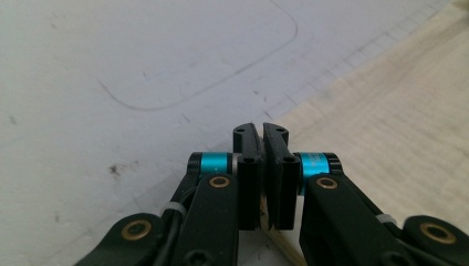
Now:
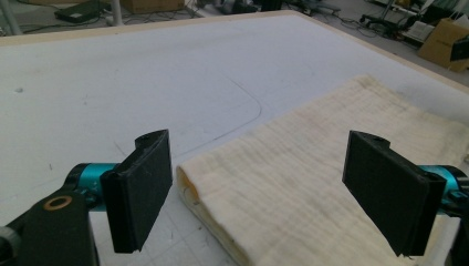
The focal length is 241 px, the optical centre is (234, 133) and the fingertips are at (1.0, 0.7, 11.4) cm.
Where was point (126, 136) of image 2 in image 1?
[115, 73]
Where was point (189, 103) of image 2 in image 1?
[199, 22]
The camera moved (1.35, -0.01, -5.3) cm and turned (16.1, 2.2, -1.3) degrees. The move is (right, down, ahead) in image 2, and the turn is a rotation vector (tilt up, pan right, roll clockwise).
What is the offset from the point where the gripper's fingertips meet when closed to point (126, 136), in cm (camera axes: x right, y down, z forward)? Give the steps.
Match in image 1: (115, 73)
Lens distortion: small
With the camera's turn undone = (115, 73) rotated by (-16.1, -2.2, 1.3) degrees = (108, 139)
Parallax in x = 108 - 126 = -18 px
Pixels from centre = 108 - 234 = -126 px
Depth = (focal length × move right - pixels from centre × move ahead) / parallax = (241 × 1.35 - (-126) × (-5.3)) / (-18) = (325.35 - 667.8) / (-18) = -342.45 / (-18) = 19.0 cm
Right of the camera = (x - centre x) × depth / focal length = (126 - 234) × 19.0 / 241 = -8.5 cm
Down from the camera = (y - centre y) × depth / focal length = (136 - 133) × 19.0 / 241 = 0.2 cm
Offset = (right, down, depth) - fingertips = (-8.5, 0.2, 19.0) - (1.0, 0.7, 11.4) = (-9.5, -0.5, 7.6) cm
Is that point where the fingertips would close? no
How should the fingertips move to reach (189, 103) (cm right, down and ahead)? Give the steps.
Match in image 1: (199, 22)
Lens distortion: small
With the camera's turn undone = (199, 22) rotated by (-16.1, -2.2, 1.3) degrees = (194, 95)
Parallax in y = 95 - 103 = -8 px, too small to triangulate
Depth ≈ 23.7 cm
Right of the camera = (x - centre x) × depth / focal length = (189 - 234) × 23.7 / 241 = -4.4 cm
Down from the camera = (y - centre y) × depth / focal length = (103 - 133) × 23.7 / 241 = -3.0 cm
Offset = (right, down, depth) - fingertips = (-4.4, -3.0, 23.7) - (1.0, 0.7, 11.4) = (-5.4, -3.7, 12.3) cm
Is that point where the fingertips would close? no
